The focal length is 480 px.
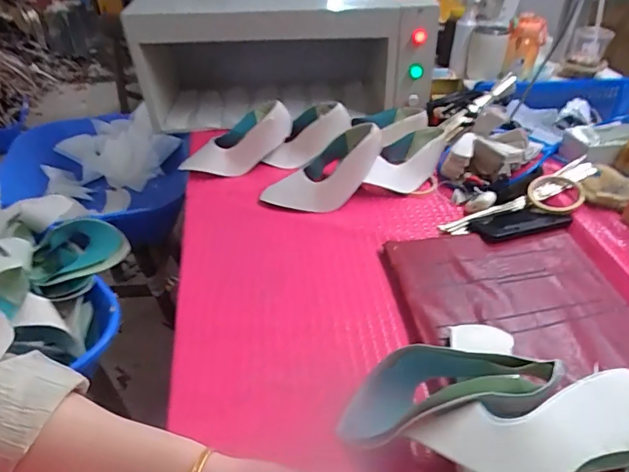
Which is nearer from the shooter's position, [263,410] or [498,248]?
[263,410]

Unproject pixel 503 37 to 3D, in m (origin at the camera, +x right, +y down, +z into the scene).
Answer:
(0.495, -0.519, 1.250)

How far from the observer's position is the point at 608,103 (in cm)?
134.9

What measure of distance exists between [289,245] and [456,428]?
483mm

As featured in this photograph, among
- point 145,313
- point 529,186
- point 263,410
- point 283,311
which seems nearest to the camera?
point 263,410

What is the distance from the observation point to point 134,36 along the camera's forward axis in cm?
107.0

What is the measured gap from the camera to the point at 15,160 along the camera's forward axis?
1652 mm

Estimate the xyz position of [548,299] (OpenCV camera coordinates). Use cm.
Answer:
(34.2, 9.3, 69.6)

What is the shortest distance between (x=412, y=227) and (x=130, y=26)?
777 millimetres

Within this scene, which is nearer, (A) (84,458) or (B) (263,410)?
(A) (84,458)

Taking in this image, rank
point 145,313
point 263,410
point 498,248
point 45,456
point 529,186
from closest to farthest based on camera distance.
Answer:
1. point 45,456
2. point 263,410
3. point 498,248
4. point 529,186
5. point 145,313

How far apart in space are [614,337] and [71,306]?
0.87 meters

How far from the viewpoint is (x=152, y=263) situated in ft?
5.20

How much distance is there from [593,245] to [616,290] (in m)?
0.09

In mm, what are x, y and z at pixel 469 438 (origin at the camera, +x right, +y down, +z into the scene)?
(148, 192, 454)

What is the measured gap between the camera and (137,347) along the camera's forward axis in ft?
5.26

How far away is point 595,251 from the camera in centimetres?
76.7

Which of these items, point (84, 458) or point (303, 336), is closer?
point (84, 458)

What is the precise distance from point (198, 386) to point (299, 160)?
1.749 feet

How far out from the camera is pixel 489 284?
28.70 inches

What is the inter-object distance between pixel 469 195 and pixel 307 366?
49.2 centimetres

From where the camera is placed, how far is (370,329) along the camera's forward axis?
0.68 meters

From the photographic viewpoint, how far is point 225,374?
2.158ft
